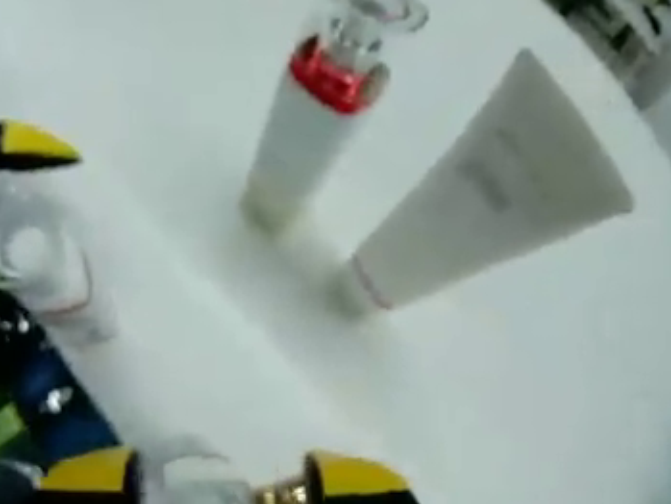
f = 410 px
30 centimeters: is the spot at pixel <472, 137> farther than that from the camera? No
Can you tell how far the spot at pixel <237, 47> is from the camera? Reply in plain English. Depth: 31.0 centimeters.
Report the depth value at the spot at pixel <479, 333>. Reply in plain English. Close to 29.7 centimeters.
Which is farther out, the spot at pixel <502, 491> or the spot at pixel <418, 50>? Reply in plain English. The spot at pixel <418, 50> is more distant.
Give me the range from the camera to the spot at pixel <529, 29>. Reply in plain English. Around 55.7 centimeters.
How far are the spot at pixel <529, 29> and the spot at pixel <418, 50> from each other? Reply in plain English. Roughly 33.6 centimeters.
